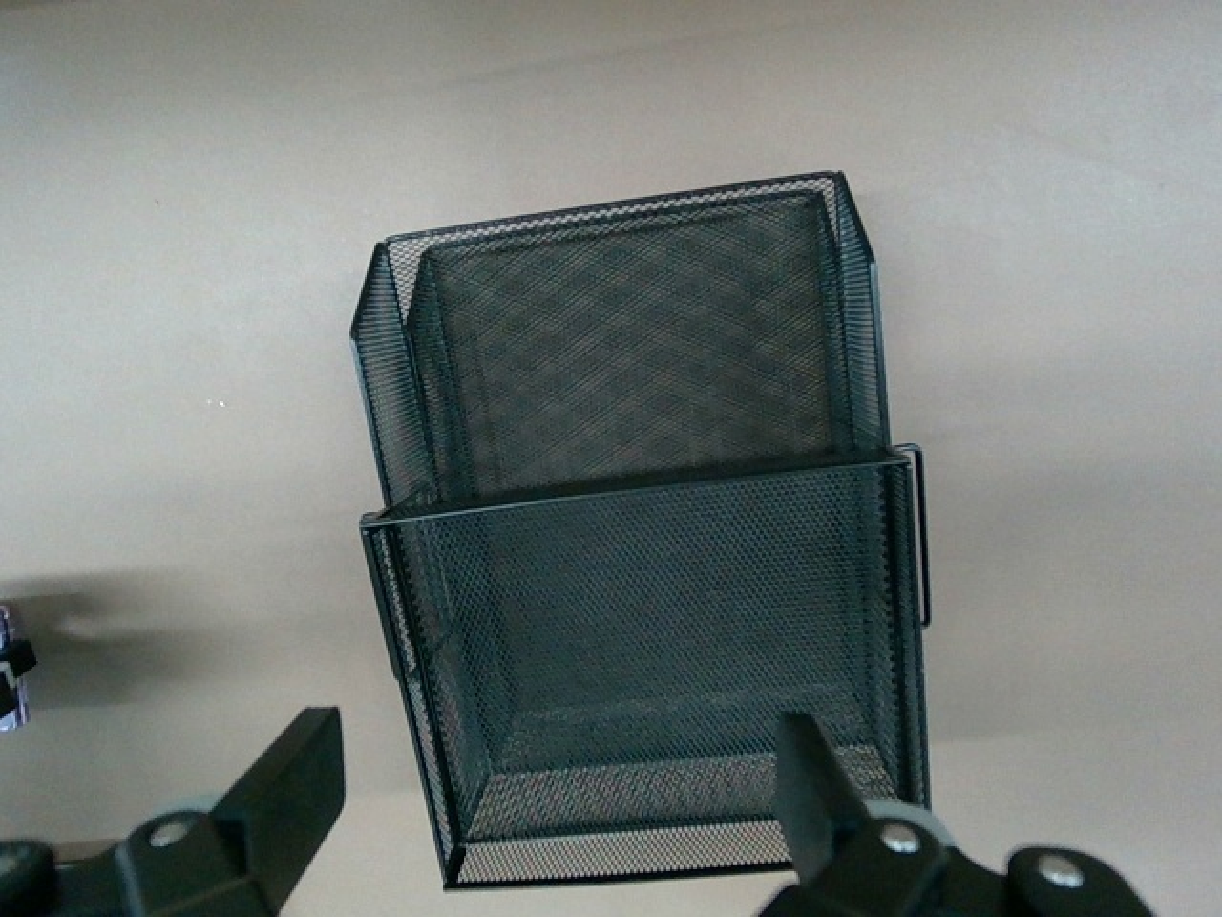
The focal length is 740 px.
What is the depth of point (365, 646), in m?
0.518
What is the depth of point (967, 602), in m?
0.477
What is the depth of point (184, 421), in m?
0.496
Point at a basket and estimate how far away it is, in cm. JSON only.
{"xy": [642, 545], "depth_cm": 47.6}
